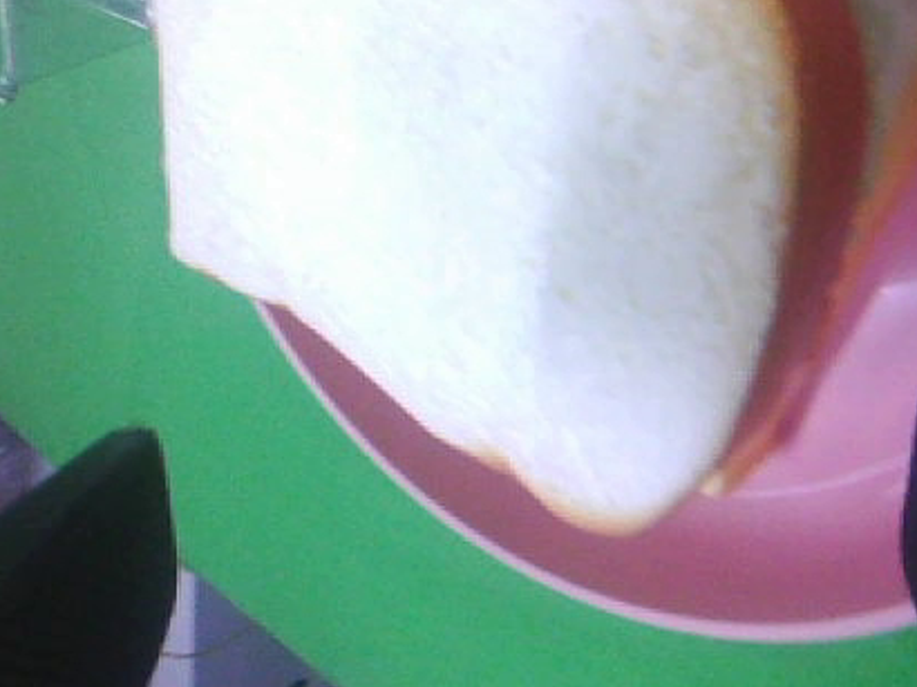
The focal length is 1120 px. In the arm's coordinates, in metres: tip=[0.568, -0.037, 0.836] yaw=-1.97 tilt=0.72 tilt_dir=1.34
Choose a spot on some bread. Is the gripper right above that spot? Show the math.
Bread: at (513, 95)
Spot straight below the gripper: (695, 348)
Error right in the picture ≈ -0.032 m
Error up in the picture ≈ 0.027 m
Picture right, in the arm's axes = (cos(yaw), sin(yaw)) = (cos(-1.97), sin(-1.97)) = (-0.389, -0.921)
Picture up, in the arm's axes = (-sin(yaw), cos(yaw)) = (0.921, -0.389)
Move = error right × picture right + error up × picture up = -0.032 × (-0.389, -0.921) + 0.027 × (0.921, -0.389) = (0.037, 0.019) m
New position = tip + move = (0.568, -0.037) + (0.037, 0.019) = (0.605, -0.018) m
Distance to move = √(0.037² + 0.019²) = 0.042 m
Lined up (within 0.02 m)? 0.042 ≥ 0.02, so no
